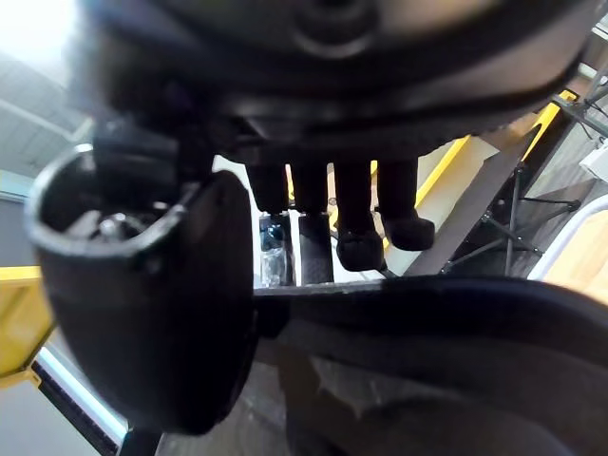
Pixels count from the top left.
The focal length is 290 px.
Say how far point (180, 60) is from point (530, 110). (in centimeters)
6.6
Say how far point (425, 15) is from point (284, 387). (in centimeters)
7.9
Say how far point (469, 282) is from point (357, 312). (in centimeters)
2.5
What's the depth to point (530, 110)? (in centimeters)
5.7
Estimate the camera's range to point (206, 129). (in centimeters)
5.3
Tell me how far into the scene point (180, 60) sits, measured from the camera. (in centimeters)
4.3
